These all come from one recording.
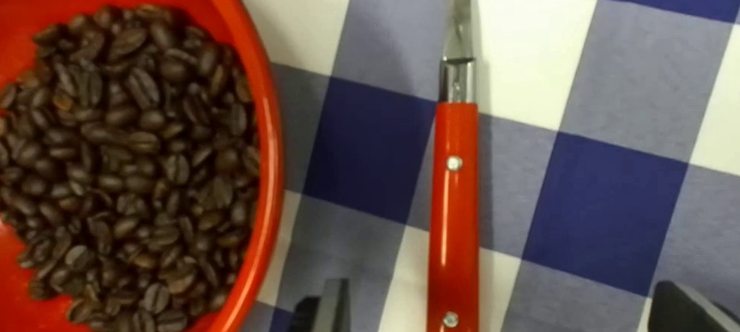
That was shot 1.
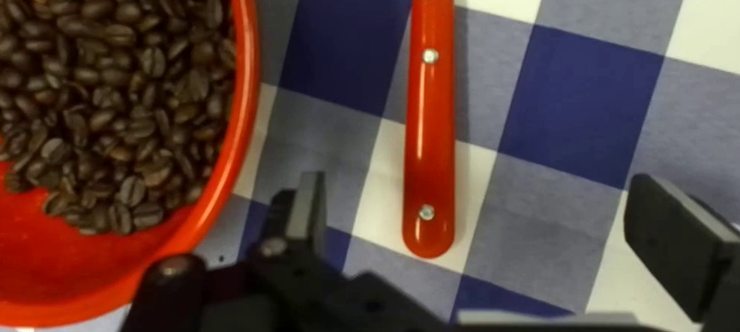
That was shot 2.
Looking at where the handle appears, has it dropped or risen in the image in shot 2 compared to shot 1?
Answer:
risen
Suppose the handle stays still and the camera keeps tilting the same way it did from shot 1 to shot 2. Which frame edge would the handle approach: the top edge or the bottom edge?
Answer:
the top edge
